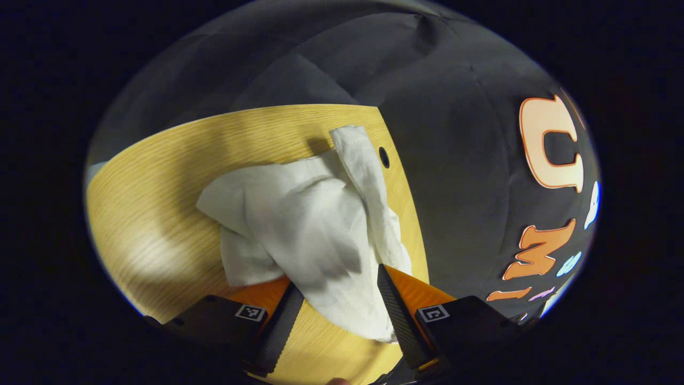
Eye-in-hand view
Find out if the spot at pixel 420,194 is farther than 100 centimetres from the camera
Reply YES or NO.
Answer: NO
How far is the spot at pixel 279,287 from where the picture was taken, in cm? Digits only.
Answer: 9.0
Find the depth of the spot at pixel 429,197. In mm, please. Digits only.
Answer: 519
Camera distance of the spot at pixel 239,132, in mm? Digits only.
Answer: 120
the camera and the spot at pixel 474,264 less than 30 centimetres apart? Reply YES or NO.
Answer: NO
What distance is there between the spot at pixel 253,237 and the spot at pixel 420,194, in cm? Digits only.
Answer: 54.9
